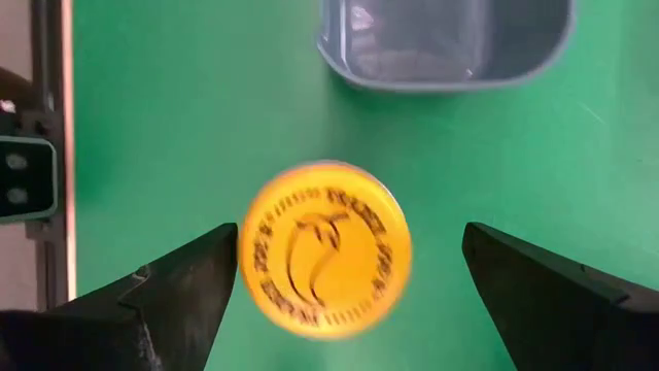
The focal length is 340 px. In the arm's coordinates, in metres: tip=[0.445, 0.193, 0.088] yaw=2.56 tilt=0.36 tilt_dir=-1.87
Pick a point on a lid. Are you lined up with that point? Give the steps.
Lid: pixel (325, 242)
Spot straight below the gripper: (360, 241)
Error right in the picture ≈ -0.009 m
Error up in the picture ≈ 0.003 m
Picture right, in the arm's axes = (cos(yaw), sin(yaw)) = (cos(2.56), sin(2.56)) = (-0.836, 0.549)
Picture up, in the arm's axes = (-sin(yaw), cos(yaw)) = (-0.549, -0.836)
Move = error right × picture right + error up × picture up = -0.009 × (-0.836, 0.549) + 0.003 × (-0.549, -0.836) = (0.006, -0.007) m
New position = tip + move = (0.445, 0.193) + (0.006, -0.007) = (0.451, 0.186) m
Distance to move = √(0.006² + (-0.007)²) = 0.009 m
Lined up (within 0.02 m)? 0.009 < 0.02, so yes
